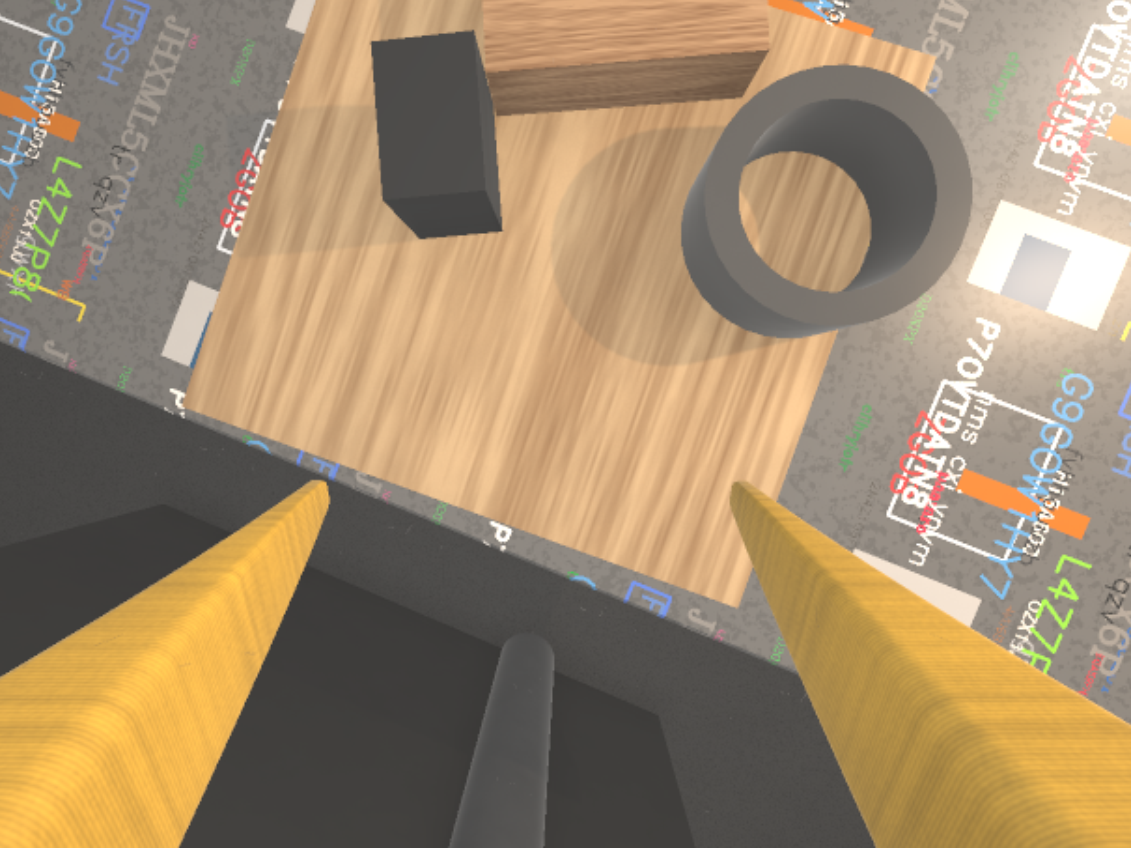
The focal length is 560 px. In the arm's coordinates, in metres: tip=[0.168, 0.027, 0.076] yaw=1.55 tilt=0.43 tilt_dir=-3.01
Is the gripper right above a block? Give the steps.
Block: pixel (437, 135)
Going straight down, the gripper lands at: (550, 443)
Offset right in the picture ≈ -0.043 m
Offset up in the picture ≈ 0.126 m
Picture right, in the arm's axes = (cos(yaw), sin(yaw)) = (cos(1.55), sin(1.55)) = (0.021, 1.000)
Picture up, in the arm's axes = (-sin(yaw), cos(yaw)) = (-1.000, 0.021)
Move = offset right × picture right + offset up × picture up = -0.043 × (0.021, 1.000) + 0.126 × (-1.000, 0.021) = (-0.127, -0.040) m
Goal = tip + move = (0.168, 0.027) + (-0.127, -0.040) = (0.041, -0.013) m
Length of the move = √((-0.127)² + (-0.040)²) = 0.133 m
Lined up (within 0.02 m)? 0.133 ≥ 0.02, so no
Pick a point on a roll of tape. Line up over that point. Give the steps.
Roll of tape: pixel (887, 170)
Going straight down, the gripper lands at: (550, 443)
Offset right in the picture ≈ 0.148 m
Offset up in the picture ≈ 0.121 m
Picture right, in the arm's axes = (cos(yaw), sin(yaw)) = (cos(1.55), sin(1.55)) = (0.021, 1.000)
Picture up, in the arm's axes = (-sin(yaw), cos(yaw)) = (-1.000, 0.021)
Move = offset right × picture right + offset up × picture up = 0.148 × (0.021, 1.000) + 0.121 × (-1.000, 0.021) = (-0.118, 0.151) m
Goal = tip + move = (0.168, 0.027) + (-0.118, 0.151) = (0.050, 0.178) m
Length of the move = √((-0.118)² + 0.151²) = 0.192 m
Lined up before the move (within 0.02 m)? 0.192 ≥ 0.02, so no
